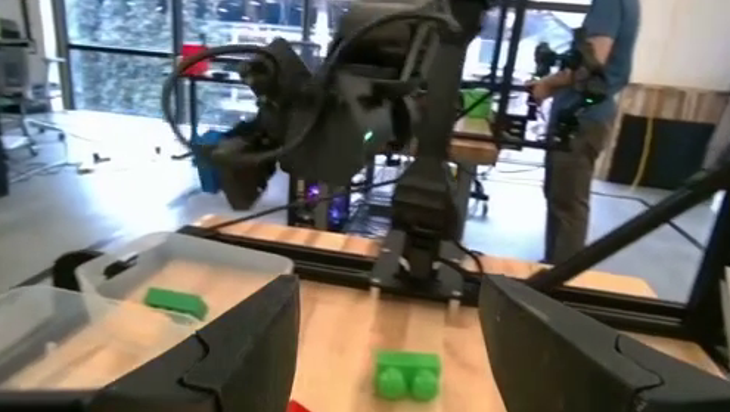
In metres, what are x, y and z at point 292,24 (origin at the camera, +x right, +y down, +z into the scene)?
(-0.676, -1.686, 4.447)

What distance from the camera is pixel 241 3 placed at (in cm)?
447.6

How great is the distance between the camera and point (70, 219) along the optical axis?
9.726ft

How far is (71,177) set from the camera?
3.72 meters

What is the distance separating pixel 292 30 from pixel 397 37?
4.41 meters

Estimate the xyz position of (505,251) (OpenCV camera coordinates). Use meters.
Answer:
(0.823, 0.271, 2.831)

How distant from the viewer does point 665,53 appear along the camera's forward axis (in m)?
3.86

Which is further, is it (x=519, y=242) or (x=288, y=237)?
(x=519, y=242)

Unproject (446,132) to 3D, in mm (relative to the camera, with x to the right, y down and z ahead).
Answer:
(100, -92, 600)

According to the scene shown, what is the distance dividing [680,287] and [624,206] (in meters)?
1.35

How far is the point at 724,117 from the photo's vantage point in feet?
13.53

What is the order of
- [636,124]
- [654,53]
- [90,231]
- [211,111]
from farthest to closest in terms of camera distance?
1. [211,111]
2. [636,124]
3. [654,53]
4. [90,231]

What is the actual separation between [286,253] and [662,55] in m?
4.21

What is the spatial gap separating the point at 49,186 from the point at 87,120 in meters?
2.08

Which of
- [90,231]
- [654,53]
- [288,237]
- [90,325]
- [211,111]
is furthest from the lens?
[211,111]

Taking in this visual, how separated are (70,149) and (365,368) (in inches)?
186.07

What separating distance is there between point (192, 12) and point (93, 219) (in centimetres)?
250.8

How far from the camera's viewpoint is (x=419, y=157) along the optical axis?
617 millimetres

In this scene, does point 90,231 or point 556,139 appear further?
point 90,231

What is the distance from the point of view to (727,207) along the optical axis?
21.82 inches

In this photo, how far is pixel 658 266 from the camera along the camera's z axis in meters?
2.93

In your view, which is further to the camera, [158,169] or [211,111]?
[211,111]

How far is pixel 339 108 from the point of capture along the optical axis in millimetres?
334
